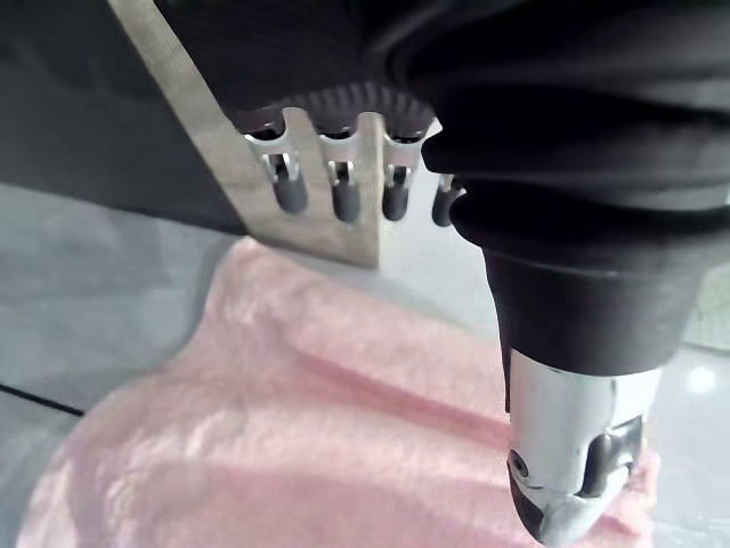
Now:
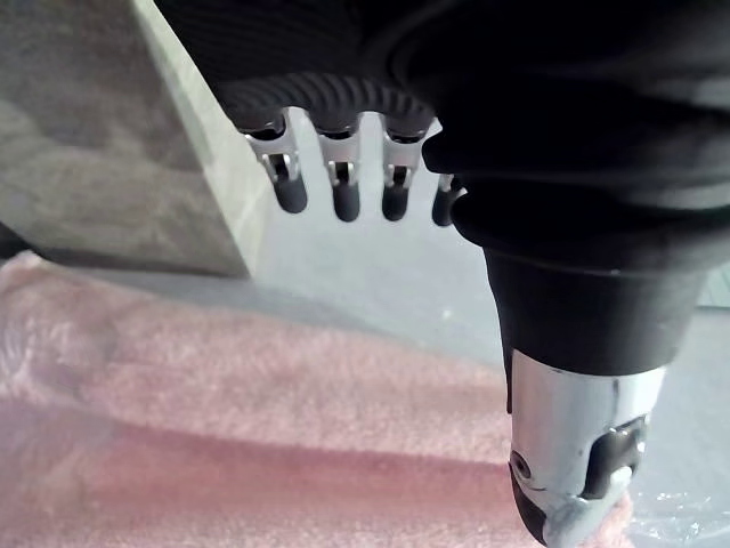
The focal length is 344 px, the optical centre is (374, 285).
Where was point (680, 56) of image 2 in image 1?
on the gripper
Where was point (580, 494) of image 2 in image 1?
on the gripper
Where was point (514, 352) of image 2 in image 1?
on the gripper
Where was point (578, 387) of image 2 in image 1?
on the gripper
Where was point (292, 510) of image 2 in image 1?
[402, 433]
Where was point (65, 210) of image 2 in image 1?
[280, 216]
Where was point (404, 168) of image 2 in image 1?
on the gripper
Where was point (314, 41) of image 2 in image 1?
on the gripper
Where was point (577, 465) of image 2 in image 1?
on the gripper
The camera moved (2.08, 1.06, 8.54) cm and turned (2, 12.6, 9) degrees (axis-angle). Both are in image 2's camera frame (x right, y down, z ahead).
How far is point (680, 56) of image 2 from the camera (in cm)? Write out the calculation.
Match in image 1: it moves with the camera, so can't triangulate
Depth: about 4.0 cm
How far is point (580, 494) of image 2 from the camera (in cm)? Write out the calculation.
Match in image 1: it moves with the camera, so can't triangulate
Depth: about 8.2 cm
